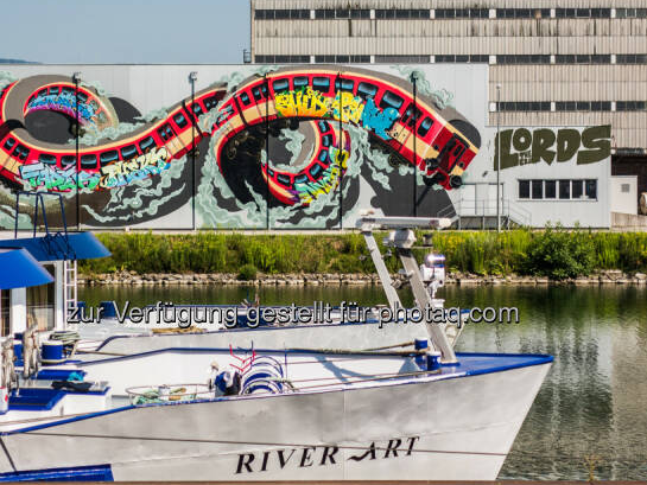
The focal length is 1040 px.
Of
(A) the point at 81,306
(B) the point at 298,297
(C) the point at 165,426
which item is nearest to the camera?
(C) the point at 165,426

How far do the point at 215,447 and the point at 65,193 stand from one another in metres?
42.4

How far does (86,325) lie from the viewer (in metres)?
22.9

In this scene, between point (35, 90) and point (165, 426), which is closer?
point (165, 426)

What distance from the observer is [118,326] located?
2329cm

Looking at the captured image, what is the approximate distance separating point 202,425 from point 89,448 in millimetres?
1575

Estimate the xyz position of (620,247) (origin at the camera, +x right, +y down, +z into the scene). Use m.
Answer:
(14.77, 0.23, 52.27)

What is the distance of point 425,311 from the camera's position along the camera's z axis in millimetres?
16435

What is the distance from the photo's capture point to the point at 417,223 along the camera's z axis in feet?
51.6

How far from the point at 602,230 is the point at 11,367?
4732 centimetres

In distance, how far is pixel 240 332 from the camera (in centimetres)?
2103

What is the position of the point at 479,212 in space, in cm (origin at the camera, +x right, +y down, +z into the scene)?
(852, -163, 5737)

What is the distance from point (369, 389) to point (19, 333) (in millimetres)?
6608

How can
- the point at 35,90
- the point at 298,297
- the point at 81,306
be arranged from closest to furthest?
the point at 81,306, the point at 298,297, the point at 35,90

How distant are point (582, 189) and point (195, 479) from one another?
4788cm

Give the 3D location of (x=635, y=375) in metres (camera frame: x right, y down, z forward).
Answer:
(8.35, 3.55, 28.18)

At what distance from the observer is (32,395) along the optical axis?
15552 mm

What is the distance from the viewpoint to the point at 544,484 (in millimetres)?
12783

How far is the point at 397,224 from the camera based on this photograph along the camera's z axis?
16.8 meters

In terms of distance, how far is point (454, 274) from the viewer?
50.2 m

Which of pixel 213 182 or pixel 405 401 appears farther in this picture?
pixel 213 182

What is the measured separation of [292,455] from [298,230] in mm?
41268

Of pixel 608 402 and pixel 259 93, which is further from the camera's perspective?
pixel 259 93
